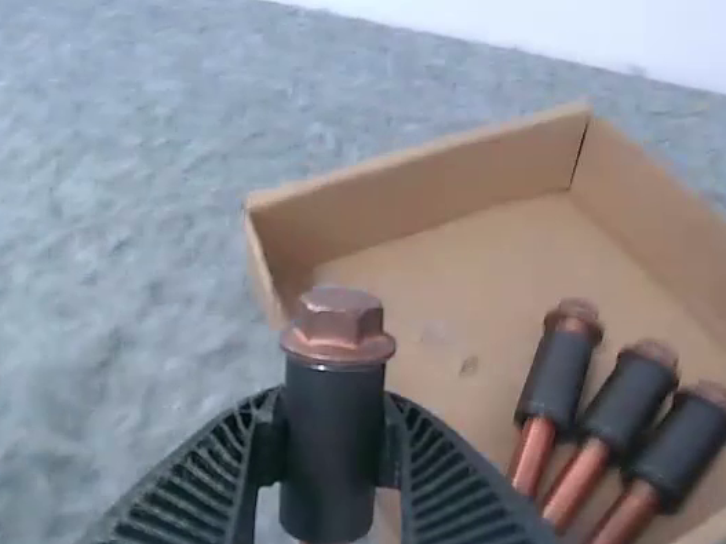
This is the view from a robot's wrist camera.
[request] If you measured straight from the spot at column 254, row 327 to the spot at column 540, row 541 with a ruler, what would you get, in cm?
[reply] About 16 cm, straight-line.
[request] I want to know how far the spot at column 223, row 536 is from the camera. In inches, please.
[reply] It's about 3 in away.
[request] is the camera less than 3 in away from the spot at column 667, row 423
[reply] No
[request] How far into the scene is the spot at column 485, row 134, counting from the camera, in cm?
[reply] Looks like 23 cm.
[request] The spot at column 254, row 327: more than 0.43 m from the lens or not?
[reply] No
